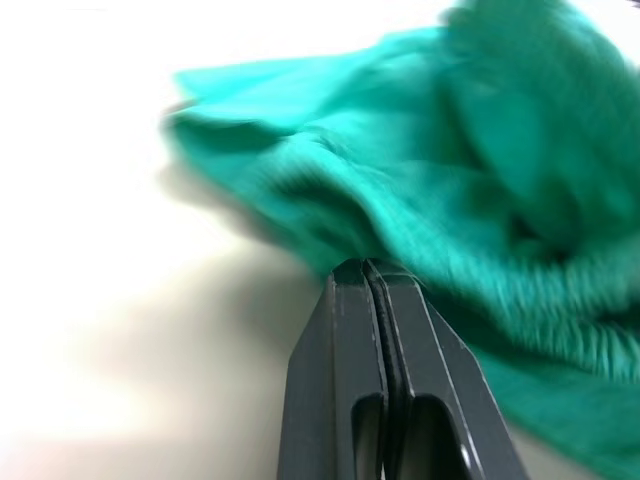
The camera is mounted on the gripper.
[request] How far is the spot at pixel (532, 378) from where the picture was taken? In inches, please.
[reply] ~3.3 inches
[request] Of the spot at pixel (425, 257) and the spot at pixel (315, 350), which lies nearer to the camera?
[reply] The spot at pixel (315, 350)
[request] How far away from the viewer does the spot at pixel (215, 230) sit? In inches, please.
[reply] ~4.7 inches
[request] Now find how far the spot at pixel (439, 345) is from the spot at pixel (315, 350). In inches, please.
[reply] ~0.8 inches
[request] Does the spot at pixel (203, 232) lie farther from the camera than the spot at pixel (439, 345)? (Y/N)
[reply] Y
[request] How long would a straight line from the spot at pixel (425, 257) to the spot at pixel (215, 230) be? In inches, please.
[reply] ~2.5 inches
